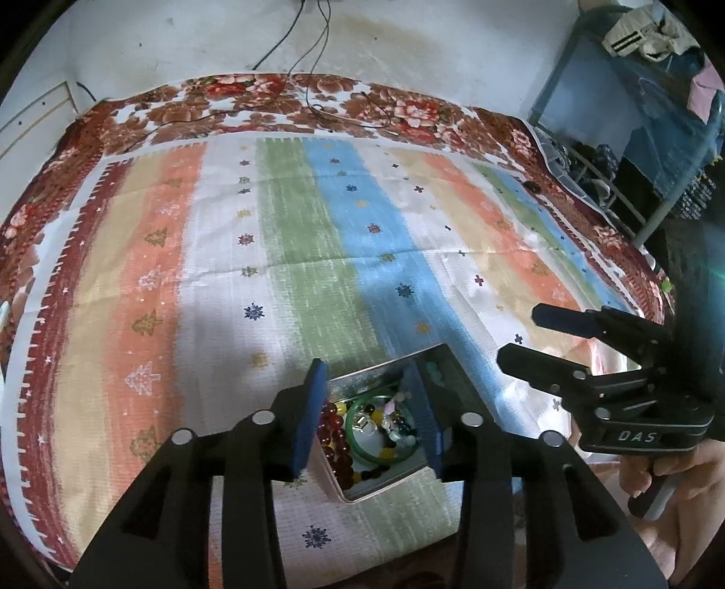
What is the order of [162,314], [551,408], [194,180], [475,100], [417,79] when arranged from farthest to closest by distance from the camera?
[475,100] → [417,79] → [194,180] → [551,408] → [162,314]

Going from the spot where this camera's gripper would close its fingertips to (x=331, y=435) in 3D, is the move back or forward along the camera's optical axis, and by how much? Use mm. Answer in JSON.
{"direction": "forward", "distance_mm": 97}

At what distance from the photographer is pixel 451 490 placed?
8.48 inches

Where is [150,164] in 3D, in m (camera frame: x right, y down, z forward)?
(-0.447, -0.276, 0.392)

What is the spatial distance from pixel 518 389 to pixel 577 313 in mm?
179

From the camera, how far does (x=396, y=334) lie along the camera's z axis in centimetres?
32.0

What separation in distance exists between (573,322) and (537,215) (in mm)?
661

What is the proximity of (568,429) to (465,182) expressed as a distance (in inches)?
23.62

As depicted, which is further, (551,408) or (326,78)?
(326,78)

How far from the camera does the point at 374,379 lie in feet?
0.783

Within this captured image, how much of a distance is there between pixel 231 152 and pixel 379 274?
0.413 metres

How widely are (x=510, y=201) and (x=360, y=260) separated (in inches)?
21.60

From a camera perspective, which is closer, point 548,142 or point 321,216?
point 321,216

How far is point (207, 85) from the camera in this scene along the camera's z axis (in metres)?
0.611

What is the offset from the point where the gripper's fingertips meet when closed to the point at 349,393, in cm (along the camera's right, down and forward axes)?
(-1.6, 5.2, 11.2)

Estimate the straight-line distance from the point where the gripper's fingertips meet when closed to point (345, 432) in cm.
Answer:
13.7

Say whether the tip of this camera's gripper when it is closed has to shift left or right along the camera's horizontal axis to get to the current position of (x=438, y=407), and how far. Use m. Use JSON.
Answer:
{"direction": "right", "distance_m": 0.023}

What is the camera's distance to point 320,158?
20.59 inches

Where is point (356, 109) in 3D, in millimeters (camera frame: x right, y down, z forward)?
(-34, -610, 750)

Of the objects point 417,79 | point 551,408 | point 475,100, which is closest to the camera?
point 551,408

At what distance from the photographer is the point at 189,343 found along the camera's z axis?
0.240 m

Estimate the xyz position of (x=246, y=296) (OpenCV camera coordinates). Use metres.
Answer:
(-0.137, -0.003, 0.294)

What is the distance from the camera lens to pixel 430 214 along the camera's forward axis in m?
0.484

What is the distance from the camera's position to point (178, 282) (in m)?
0.276

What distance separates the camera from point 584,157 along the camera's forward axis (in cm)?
123.2

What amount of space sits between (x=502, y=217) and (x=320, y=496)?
63.8 cm

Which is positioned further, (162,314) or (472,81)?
(472,81)
